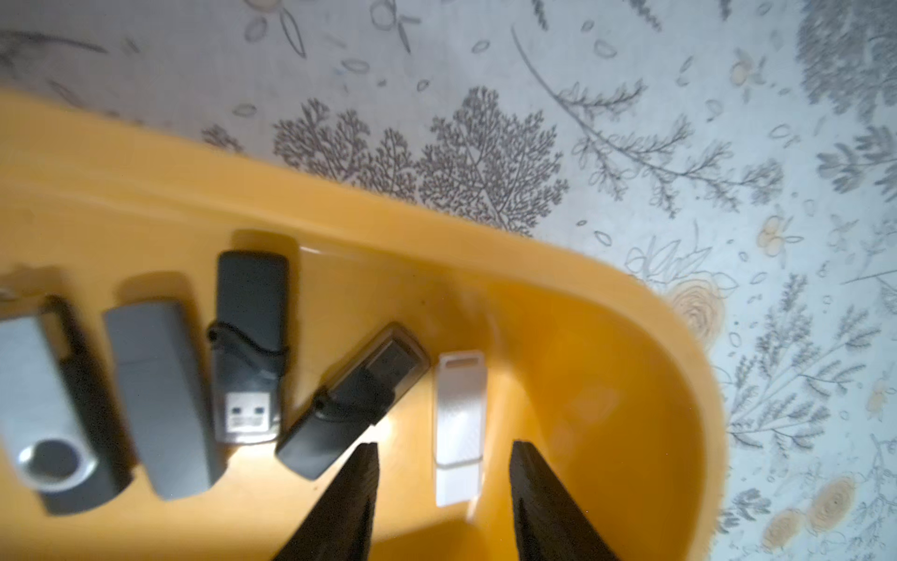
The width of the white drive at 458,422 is 1.8 cm.
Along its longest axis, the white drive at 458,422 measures 5.5 cm.
